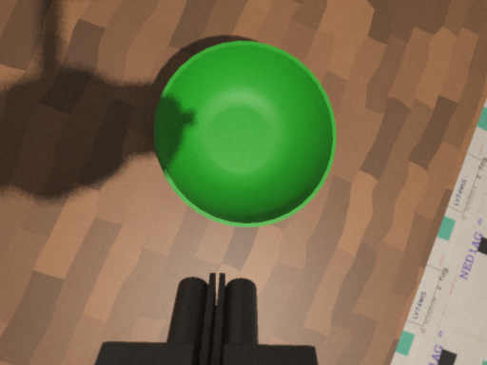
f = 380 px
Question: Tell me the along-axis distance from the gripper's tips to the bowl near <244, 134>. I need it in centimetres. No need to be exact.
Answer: 22 centimeters

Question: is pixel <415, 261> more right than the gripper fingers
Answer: Yes

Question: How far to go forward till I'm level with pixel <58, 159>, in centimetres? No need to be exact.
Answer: 19 centimeters

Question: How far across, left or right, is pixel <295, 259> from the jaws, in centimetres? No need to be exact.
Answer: 5 centimeters to the right

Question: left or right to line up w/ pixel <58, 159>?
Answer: Left

